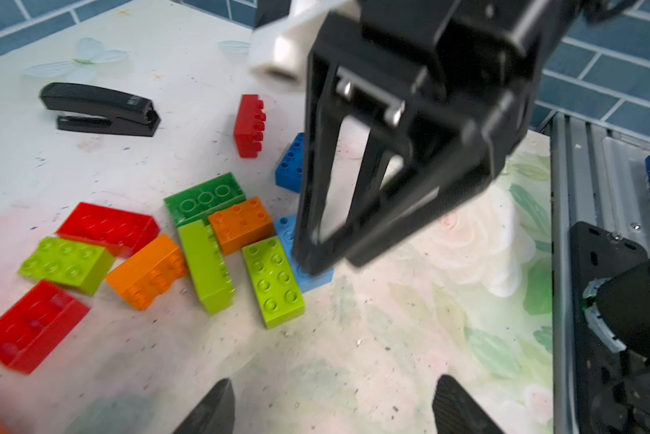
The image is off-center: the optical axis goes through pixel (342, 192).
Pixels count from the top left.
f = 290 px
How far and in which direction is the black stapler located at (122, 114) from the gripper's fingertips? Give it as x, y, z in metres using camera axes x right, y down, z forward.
(-0.224, -0.148, 0.213)
